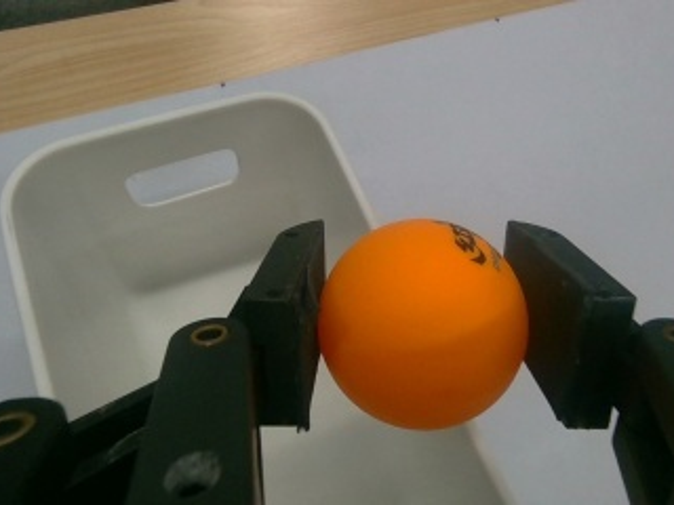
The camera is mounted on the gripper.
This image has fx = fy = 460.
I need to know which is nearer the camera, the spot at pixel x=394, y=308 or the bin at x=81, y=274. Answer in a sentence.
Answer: Comparing the spot at pixel x=394, y=308 with the bin at x=81, y=274, the nearer to the camera is the spot at pixel x=394, y=308.
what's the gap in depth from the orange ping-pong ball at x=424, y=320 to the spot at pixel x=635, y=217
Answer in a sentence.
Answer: The offset in depth of the spot at pixel x=635, y=217 relative to the orange ping-pong ball at x=424, y=320 is 19.5 centimeters.
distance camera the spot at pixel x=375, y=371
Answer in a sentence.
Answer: The distance between the lens and the spot at pixel x=375, y=371 is 7.3 centimeters.
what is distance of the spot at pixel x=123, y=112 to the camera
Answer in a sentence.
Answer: From the look of it, the spot at pixel x=123, y=112 is 27.8 centimeters from the camera.
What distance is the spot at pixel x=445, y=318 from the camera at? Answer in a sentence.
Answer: From where the picture was taken, the spot at pixel x=445, y=318 is about 7.0 centimeters away.
